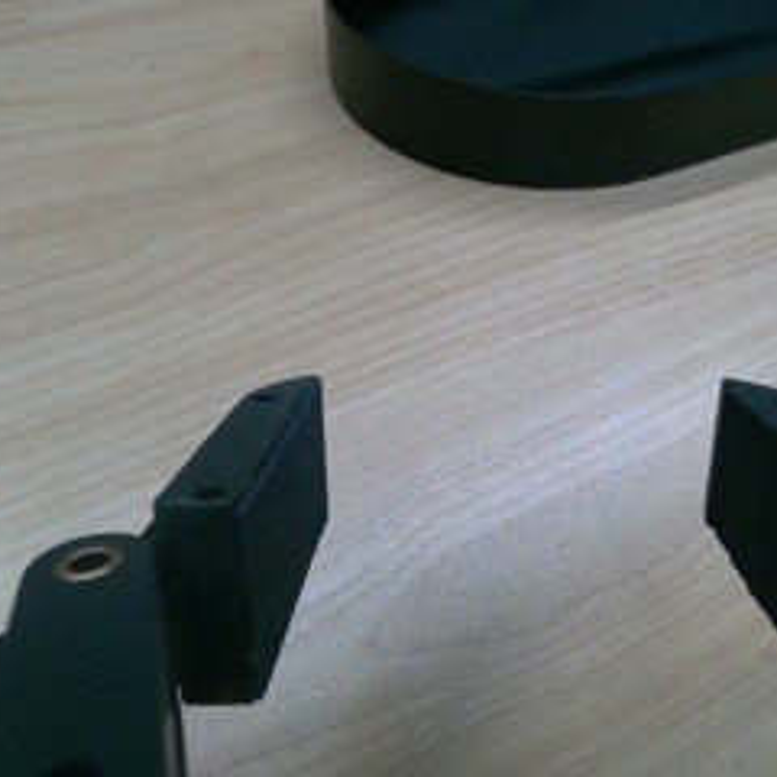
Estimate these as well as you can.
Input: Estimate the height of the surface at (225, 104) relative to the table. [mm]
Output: roughly 0 mm
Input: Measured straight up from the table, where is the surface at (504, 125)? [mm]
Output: roughly 21 mm
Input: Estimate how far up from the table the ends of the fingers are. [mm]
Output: roughly 40 mm
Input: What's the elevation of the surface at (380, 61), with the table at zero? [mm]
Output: roughly 29 mm
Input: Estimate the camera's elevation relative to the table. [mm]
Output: roughly 134 mm
